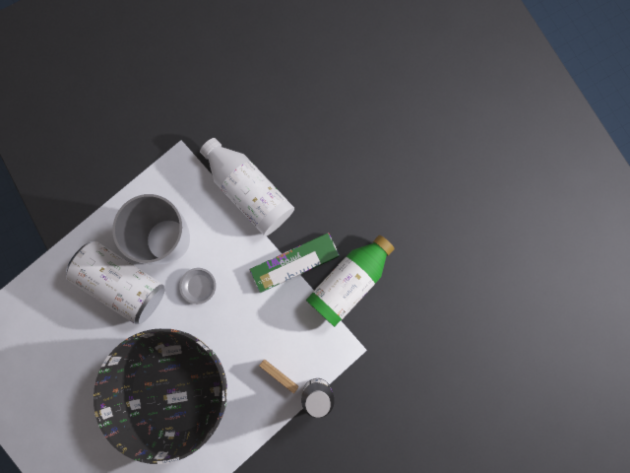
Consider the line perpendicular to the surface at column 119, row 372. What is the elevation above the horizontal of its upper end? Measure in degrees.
16
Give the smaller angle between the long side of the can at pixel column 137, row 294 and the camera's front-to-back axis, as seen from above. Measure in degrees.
59
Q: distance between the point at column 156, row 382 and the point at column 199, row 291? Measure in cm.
14.1
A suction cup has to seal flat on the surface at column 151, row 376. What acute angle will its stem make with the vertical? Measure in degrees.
0
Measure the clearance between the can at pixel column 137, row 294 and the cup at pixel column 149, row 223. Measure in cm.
1.7
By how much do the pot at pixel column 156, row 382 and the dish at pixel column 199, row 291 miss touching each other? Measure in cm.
4.8
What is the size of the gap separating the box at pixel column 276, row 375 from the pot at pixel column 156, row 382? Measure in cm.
4.7
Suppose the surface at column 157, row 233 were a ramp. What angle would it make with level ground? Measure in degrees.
1
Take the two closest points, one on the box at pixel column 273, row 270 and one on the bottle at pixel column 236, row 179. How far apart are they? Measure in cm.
3.3
